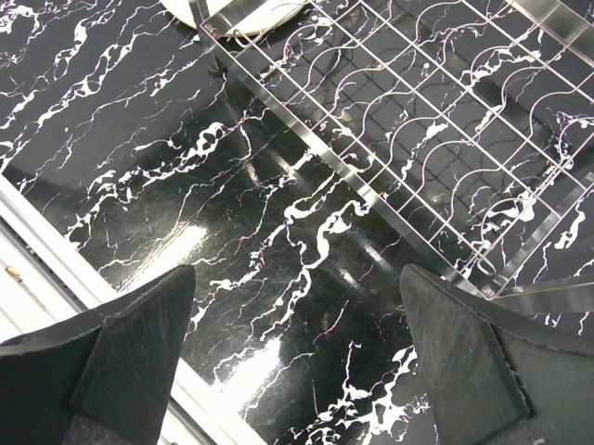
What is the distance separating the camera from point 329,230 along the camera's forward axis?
378 millimetres

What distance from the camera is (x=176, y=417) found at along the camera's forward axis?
0.34m

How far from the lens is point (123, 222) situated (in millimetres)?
379

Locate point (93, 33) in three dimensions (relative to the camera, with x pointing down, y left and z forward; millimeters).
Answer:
(-234, 252, 437)

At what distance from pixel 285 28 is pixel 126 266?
33.2cm

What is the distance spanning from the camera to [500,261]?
370 millimetres

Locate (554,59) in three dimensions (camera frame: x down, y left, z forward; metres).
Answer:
(-0.199, -0.303, 0.428)

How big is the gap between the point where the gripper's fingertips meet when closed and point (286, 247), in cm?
22.4

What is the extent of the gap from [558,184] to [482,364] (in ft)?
1.30

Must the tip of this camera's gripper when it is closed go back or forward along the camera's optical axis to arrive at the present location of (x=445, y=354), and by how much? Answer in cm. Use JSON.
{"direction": "back", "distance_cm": 4.5}

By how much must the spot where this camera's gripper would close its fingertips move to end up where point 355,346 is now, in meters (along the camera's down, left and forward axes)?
(0.096, -0.055, 0.200)

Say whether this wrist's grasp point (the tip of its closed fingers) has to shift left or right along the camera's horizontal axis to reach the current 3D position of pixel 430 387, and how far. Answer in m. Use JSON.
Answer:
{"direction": "right", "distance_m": 0.044}

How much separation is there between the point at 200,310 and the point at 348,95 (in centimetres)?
28.5

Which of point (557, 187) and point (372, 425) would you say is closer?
point (372, 425)

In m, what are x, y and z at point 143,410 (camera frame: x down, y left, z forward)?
(0.052, 0.044, 0.101)

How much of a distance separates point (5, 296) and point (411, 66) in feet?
1.65

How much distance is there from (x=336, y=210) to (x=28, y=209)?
328 millimetres

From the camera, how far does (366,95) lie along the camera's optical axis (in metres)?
0.42

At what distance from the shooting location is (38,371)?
0.06 meters

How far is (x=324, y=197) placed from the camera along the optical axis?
0.39 m

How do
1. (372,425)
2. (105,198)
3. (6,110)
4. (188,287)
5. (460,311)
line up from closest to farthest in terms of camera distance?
(460,311) → (188,287) → (372,425) → (105,198) → (6,110)

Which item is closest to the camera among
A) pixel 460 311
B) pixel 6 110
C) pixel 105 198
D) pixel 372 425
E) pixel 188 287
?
pixel 460 311

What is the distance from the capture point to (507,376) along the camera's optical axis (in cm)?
7.3

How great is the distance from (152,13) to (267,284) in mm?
363

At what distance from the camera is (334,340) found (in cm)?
35.1

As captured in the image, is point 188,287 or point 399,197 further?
point 399,197

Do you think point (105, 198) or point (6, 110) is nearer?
point (105, 198)
